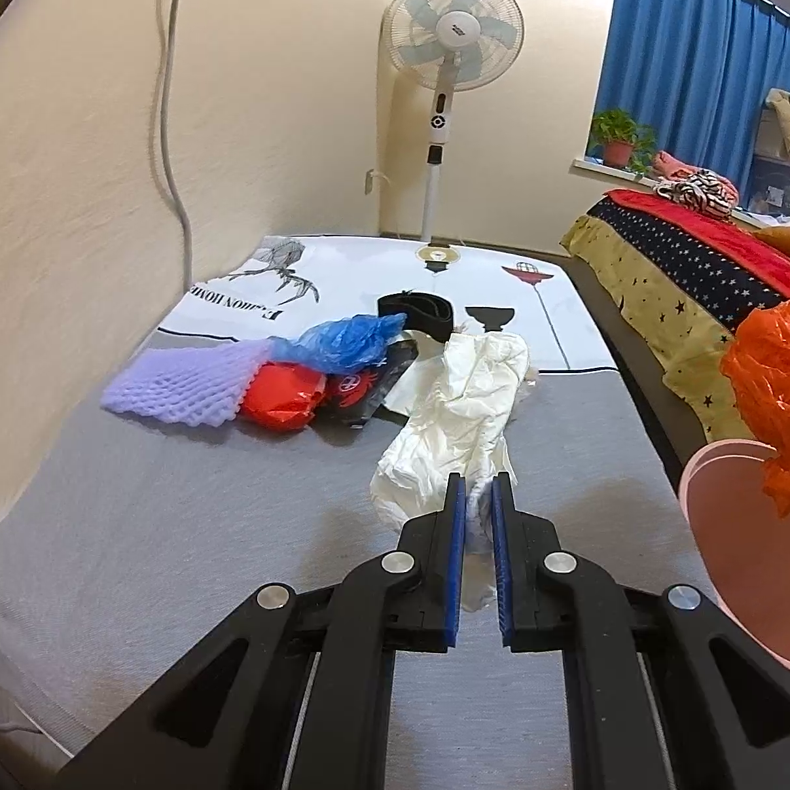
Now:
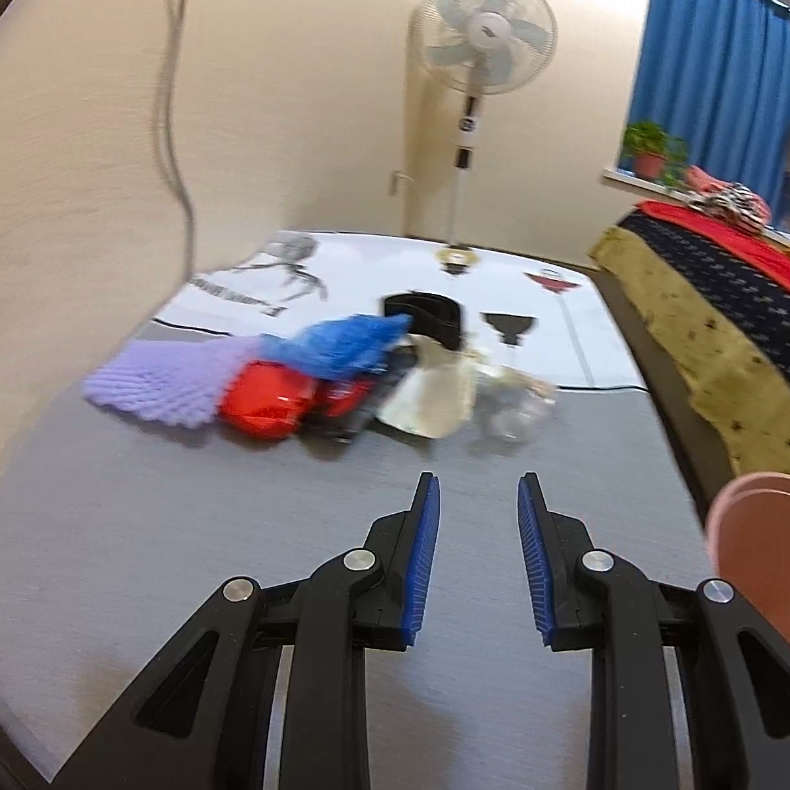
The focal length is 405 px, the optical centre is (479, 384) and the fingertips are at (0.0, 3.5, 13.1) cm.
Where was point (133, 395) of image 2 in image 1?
[153, 400]
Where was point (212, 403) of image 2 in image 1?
[234, 402]
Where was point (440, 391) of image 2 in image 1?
[436, 380]
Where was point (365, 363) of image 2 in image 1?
[369, 358]
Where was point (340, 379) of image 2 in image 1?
[348, 374]
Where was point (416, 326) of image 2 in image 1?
[410, 323]
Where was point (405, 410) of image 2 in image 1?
[406, 398]
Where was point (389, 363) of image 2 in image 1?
[389, 357]
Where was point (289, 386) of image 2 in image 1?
[304, 382]
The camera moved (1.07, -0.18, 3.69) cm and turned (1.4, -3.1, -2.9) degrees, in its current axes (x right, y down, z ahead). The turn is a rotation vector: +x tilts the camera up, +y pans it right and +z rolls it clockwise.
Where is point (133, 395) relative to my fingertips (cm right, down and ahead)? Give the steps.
In image 1: (153, 400)
Lens distortion: too large to triangulate
Depth ≈ 20.7 cm
Right of the camera ≈ -24.4 cm
Down from the camera ≈ 0.7 cm
Offset = (right, down, depth) - fingertips = (-24.4, 0.7, 20.7) - (0.0, 3.5, 13.1) = (-24.4, -2.8, 7.6) cm
Between the fingers? no
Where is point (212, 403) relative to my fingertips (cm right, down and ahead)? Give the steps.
In image 1: (234, 402)
Lens distortion: too large to triangulate
Depth ≈ 20.5 cm
Right of the camera ≈ -16.1 cm
Down from the camera ≈ 1.1 cm
Offset = (right, down, depth) - fingertips = (-16.1, 1.1, 20.5) - (0.0, 3.5, 13.1) = (-16.1, -2.4, 7.4) cm
Between the fingers? no
